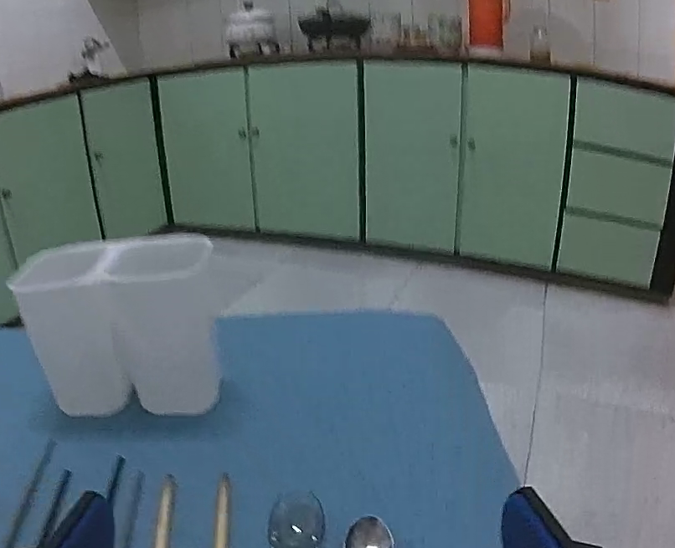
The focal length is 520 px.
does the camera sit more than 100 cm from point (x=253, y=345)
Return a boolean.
False
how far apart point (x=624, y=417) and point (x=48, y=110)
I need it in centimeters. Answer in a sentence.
distance from point (x=624, y=417) to point (x=48, y=110) is roughly 203 cm
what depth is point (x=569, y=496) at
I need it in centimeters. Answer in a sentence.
The photo places point (x=569, y=496) at a depth of 89 cm.
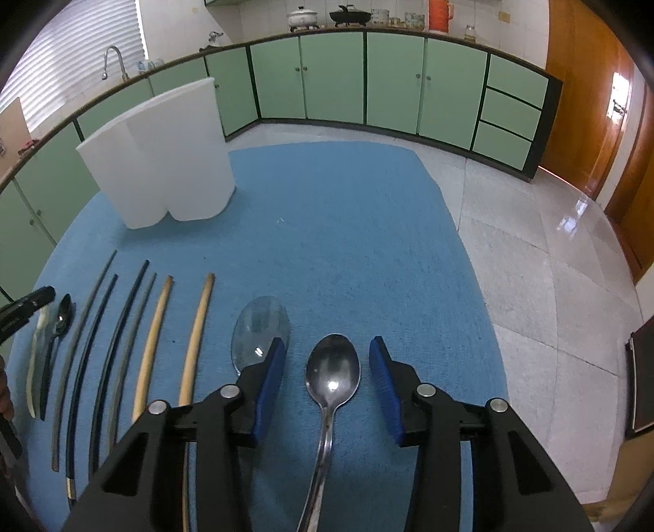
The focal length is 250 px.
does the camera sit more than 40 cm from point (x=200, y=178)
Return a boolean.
False
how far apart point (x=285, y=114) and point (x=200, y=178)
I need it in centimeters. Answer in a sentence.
distance from point (x=285, y=114) to point (x=200, y=178) is roughly 195 cm
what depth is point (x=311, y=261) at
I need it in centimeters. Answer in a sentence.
The photo places point (x=311, y=261) at a depth of 18 cm.
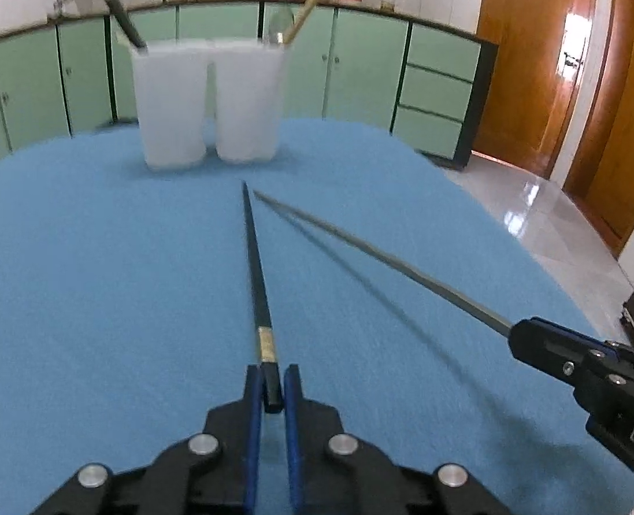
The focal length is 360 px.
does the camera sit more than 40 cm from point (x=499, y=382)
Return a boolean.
False
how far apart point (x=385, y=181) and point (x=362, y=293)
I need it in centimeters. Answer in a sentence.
distance from point (x=385, y=181) to point (x=362, y=293) is roughly 18 cm
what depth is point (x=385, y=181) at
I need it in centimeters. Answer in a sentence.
The photo places point (x=385, y=181) at a depth of 37 cm.
